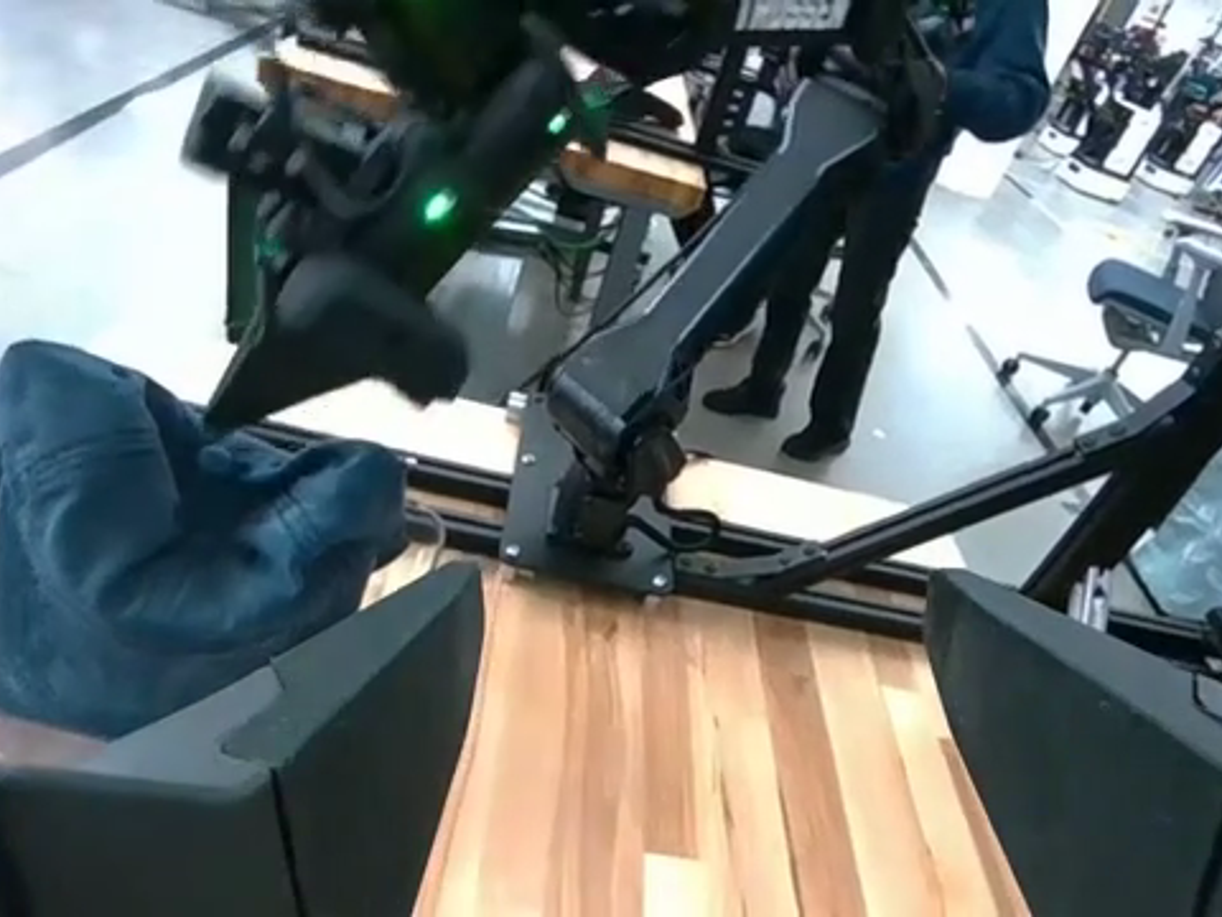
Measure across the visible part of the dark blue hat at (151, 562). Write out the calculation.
Physical size: about 14.8 cm
Endpoints: (97, 733), (198, 418)
Size in the image = sqrt((198 - 97)^2 + (733 - 418)^2) = 331 px
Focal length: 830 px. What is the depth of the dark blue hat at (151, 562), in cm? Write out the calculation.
Depth = focal length * physical size / size in the image = 830 * 14.8 / 331 = 37.1 cm
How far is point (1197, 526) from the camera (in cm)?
271.3
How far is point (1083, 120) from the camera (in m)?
4.80
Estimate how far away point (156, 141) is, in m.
2.99
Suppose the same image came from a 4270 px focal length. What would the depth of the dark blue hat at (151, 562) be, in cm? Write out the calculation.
Depth = focal length * physical size / size in the image = 4270 * 14.8 / 331 = 190.9 cm
